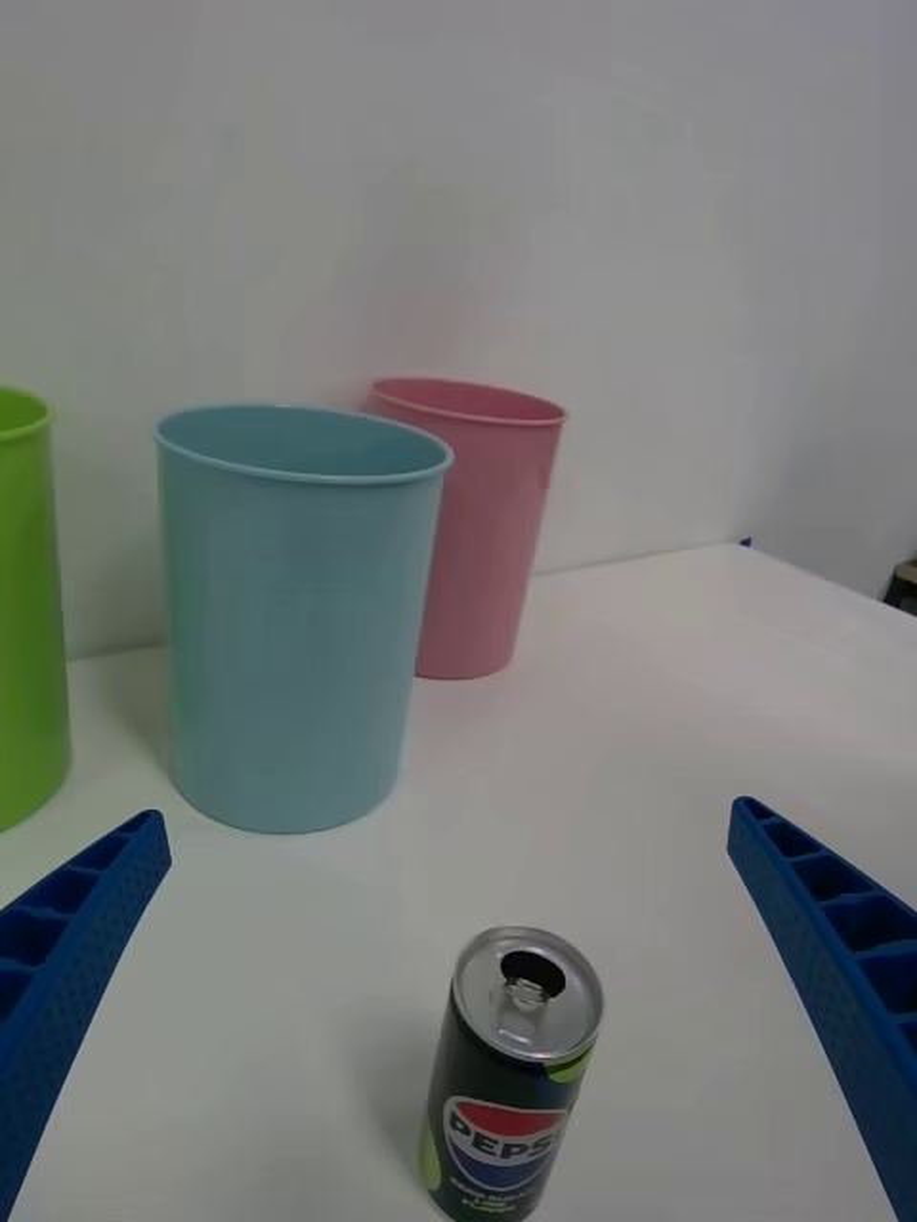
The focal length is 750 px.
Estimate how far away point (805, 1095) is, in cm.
33.9
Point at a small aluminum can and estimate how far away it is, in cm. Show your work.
Position in the image: (512, 1095)
Edge pixels: (434, 1062), (578, 1092)
Size in pixels = sqrt((578 - 434)**2 + (1092 - 1062)**2) = 147 px
True size ~ 5.1 cm
Depth = focal length * true size / size in pixels = 750 * 5.1 / 147 = 26.0 cm
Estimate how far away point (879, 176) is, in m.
0.910
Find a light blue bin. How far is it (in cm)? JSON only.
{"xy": [295, 613], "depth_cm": 38.4}
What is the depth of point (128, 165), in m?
0.471
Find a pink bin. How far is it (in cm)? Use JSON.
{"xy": [476, 520], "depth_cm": 57.6}
